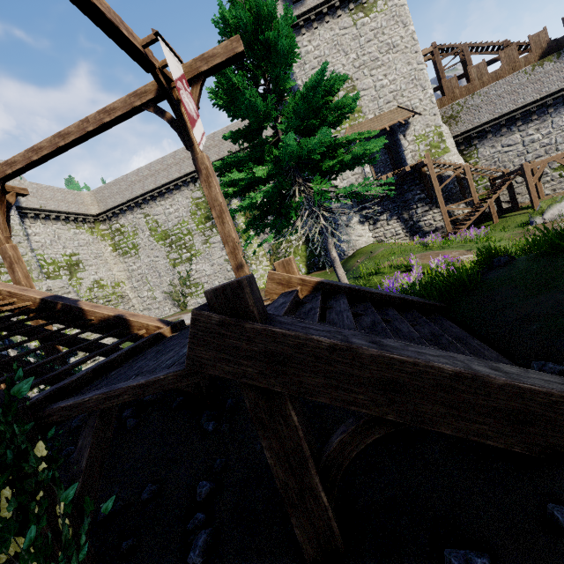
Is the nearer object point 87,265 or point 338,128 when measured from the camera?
point 338,128

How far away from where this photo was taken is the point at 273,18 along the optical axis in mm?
7410

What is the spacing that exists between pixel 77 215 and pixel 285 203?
95.6 ft

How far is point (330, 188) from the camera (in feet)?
27.6

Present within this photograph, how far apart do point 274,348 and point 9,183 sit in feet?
105

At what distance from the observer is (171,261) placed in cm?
3108

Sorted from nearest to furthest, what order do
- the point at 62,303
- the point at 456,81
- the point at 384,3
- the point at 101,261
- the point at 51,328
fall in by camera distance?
the point at 62,303 → the point at 51,328 → the point at 384,3 → the point at 456,81 → the point at 101,261

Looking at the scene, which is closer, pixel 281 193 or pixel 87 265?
pixel 281 193

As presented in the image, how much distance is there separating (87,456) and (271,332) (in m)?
3.04

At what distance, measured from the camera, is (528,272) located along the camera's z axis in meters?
4.20

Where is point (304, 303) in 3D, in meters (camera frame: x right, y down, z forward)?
(0.34, 0.33, 4.30)

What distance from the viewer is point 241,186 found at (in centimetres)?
856

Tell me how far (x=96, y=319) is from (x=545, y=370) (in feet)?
23.3

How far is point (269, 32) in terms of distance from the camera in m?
7.45

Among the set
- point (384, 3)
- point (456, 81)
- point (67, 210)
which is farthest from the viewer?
point (67, 210)

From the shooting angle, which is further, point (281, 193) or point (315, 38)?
point (315, 38)

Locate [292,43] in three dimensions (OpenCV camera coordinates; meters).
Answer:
(0.27, -6.33, 7.48)

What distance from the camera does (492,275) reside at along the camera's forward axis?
4.91m

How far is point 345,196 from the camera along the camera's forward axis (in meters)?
8.21

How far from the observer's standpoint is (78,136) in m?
6.84

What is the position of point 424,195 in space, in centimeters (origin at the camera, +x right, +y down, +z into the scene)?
(1173, -715, 2323)

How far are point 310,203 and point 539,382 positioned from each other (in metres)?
7.56

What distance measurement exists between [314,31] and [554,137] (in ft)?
68.6
